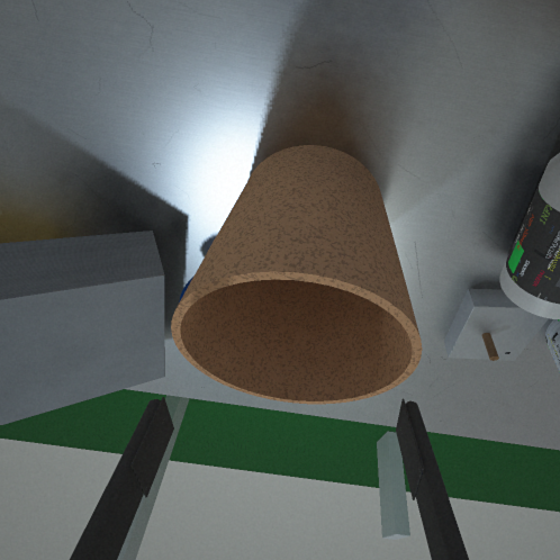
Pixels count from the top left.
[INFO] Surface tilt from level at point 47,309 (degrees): 32
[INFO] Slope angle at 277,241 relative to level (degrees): 86
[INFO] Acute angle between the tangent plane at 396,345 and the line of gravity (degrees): 4
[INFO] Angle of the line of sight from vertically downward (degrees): 49
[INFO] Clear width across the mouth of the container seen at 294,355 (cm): 10.4
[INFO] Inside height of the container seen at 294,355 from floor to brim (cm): 10.8
